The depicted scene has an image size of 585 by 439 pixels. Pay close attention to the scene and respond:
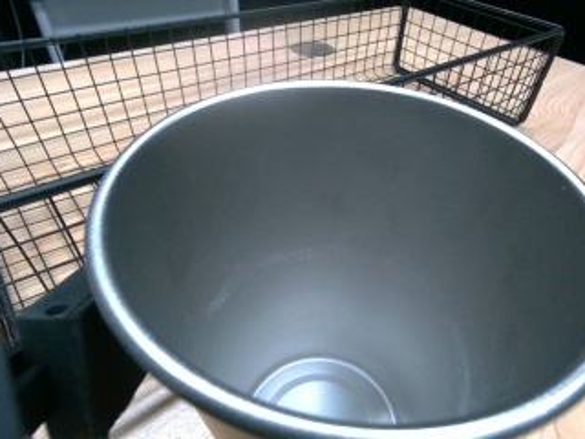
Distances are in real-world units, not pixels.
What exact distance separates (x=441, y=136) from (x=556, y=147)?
0.270m

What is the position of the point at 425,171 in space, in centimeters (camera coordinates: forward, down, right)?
(9.9, -1.2, 3.4)

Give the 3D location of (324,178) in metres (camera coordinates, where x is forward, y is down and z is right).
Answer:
(0.109, -0.011, 0.009)

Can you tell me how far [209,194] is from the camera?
93 millimetres

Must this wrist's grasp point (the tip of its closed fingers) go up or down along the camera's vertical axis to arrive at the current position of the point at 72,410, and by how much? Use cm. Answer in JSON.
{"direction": "down", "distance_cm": 2.1}

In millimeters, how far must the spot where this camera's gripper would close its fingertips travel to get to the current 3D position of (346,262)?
9

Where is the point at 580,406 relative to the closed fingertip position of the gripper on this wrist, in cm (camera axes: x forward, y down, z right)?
(3.8, 6.8, 9.8)

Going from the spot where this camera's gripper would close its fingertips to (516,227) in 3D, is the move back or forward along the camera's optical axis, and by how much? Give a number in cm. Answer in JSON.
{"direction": "back", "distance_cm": 3.2}

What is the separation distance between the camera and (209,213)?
0.095m

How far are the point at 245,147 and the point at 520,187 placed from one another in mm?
59

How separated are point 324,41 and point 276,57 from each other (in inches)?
3.09

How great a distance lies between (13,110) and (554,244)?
36.7cm

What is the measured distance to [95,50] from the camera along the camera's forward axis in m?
1.753

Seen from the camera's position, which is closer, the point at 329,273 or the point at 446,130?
the point at 446,130

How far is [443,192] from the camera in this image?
9.7 cm

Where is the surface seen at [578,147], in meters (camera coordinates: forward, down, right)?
(0.299, -0.058, 0.228)

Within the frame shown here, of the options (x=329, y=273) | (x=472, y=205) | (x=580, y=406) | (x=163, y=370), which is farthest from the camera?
(x=580, y=406)

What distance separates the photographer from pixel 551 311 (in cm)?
6.4

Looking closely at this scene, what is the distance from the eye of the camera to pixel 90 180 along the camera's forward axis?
0.121m

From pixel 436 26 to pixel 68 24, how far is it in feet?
4.665

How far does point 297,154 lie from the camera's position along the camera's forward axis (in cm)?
10.4

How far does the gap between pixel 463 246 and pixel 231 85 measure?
0.309m

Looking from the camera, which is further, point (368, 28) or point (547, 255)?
point (368, 28)

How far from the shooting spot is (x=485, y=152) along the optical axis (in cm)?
8.6

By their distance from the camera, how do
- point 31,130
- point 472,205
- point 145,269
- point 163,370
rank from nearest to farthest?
point 163,370 → point 145,269 → point 472,205 → point 31,130

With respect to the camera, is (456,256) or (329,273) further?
(329,273)

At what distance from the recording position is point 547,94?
374 millimetres
